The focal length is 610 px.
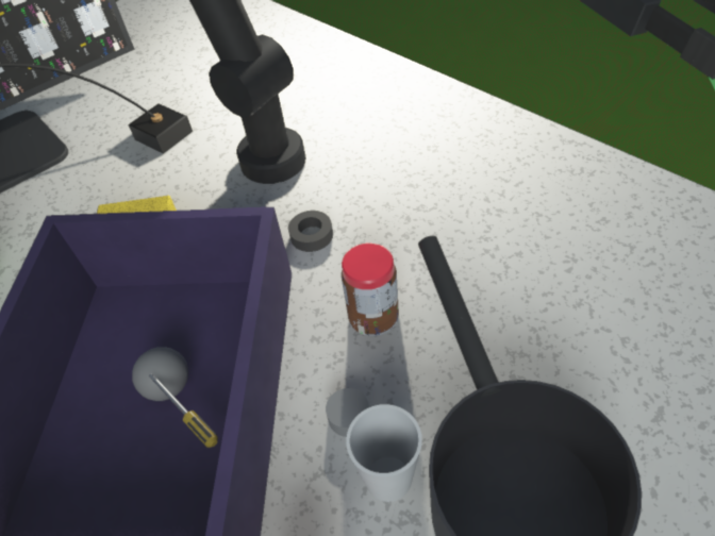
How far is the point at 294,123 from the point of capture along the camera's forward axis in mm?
966

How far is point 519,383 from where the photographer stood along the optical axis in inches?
21.40

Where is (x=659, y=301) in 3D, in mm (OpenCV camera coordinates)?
(353, 39, 696)

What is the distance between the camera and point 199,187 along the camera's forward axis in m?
0.888

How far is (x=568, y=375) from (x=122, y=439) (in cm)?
47.7

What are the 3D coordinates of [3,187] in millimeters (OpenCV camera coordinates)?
(-519, -118, 912)

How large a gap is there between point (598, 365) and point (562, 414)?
120 mm

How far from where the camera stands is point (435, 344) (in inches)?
27.02

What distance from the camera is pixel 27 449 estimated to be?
0.630m

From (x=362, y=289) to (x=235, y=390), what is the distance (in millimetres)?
172

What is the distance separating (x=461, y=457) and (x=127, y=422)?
353mm

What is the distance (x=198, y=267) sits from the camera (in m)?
0.744

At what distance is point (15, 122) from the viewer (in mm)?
1009

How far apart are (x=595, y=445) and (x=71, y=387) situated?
555 mm

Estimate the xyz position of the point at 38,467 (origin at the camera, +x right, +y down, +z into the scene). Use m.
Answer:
(-0.325, 0.204, 0.632)

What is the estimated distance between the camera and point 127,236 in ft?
2.310

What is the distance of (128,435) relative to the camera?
2.117 ft

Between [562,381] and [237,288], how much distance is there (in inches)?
15.65
